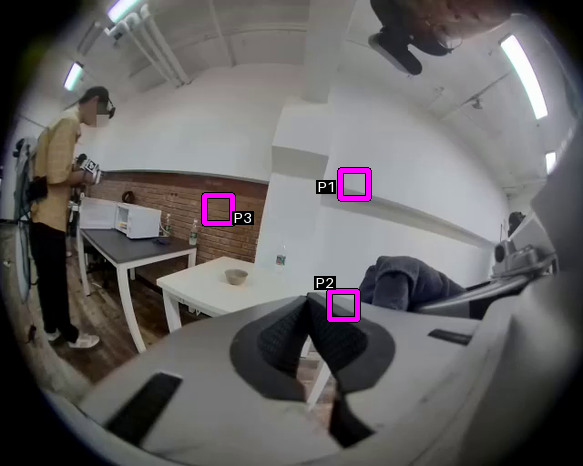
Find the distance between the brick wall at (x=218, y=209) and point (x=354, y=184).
1200mm.
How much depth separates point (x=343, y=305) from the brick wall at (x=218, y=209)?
1057mm.
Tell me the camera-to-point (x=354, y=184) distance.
1004mm.
